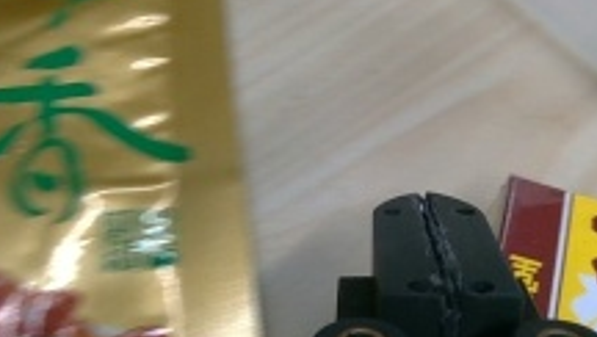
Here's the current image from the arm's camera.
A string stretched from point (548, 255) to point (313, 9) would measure 3 in.
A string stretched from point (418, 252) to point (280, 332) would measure 2 in.
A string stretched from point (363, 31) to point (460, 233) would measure 3 in.
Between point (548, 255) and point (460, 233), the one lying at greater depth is point (548, 255).
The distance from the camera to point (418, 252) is 3 in.
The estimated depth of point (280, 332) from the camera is 5 in.
